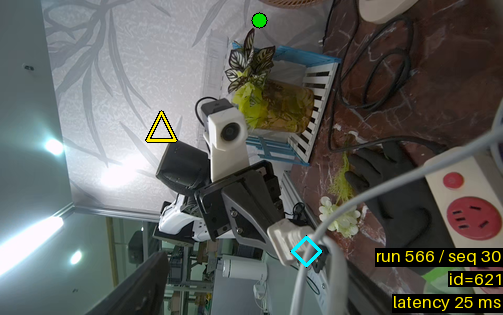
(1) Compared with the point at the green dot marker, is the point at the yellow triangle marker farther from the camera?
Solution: yes
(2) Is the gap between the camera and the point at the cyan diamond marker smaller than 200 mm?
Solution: yes
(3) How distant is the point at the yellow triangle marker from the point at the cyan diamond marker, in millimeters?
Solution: around 736 mm
